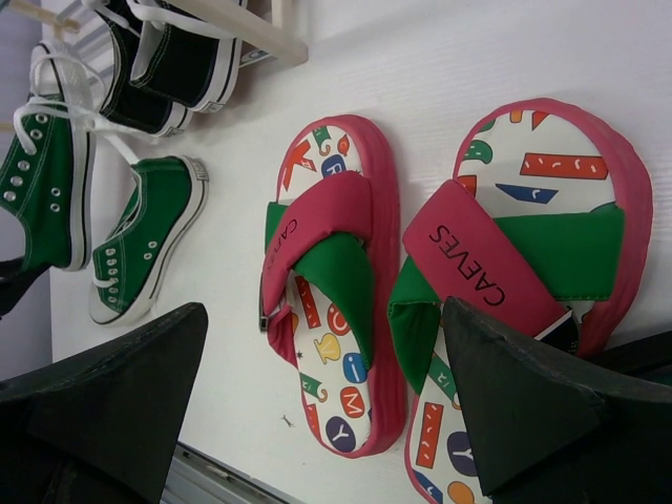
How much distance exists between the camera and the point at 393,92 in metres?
0.304

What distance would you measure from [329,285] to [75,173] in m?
0.365

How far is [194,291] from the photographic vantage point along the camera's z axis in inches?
18.16

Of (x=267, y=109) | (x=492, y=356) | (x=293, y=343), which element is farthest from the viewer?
(x=267, y=109)

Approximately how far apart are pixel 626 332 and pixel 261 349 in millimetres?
293

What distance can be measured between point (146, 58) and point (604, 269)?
353 mm

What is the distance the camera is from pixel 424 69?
0.289 m

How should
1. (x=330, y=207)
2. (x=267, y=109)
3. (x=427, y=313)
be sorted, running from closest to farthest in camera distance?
(x=427, y=313) → (x=330, y=207) → (x=267, y=109)

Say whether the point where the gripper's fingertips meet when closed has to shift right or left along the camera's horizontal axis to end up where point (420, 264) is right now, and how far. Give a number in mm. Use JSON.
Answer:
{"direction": "right", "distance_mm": 44}

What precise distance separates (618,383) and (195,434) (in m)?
0.484

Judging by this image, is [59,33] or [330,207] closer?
[330,207]

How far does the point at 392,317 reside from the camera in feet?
0.701

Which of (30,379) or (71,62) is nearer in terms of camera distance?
(30,379)

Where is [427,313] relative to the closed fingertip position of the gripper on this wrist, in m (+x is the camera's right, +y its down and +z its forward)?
(0.055, 0.013, 0.083)

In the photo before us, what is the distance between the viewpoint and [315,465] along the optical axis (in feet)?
1.181

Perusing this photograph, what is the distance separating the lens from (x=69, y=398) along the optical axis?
74 mm

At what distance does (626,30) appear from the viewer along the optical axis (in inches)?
8.62

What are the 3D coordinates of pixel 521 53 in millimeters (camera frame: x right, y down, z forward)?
(112, -123, 251)

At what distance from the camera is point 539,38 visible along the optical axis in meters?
0.244

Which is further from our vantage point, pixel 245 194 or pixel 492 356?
pixel 245 194

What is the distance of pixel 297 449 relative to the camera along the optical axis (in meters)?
0.373

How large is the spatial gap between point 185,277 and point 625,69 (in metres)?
0.432

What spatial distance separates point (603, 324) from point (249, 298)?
0.980ft

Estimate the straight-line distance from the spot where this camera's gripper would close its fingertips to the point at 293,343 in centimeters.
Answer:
17.7

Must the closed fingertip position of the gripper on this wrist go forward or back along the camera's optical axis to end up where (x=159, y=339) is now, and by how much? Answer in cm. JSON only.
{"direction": "back", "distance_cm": 4.0}

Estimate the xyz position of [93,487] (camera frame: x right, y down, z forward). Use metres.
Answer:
(-0.048, 0.046, 0.081)

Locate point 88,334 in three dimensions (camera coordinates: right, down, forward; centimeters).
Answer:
(-38.3, 12.2, 63.2)
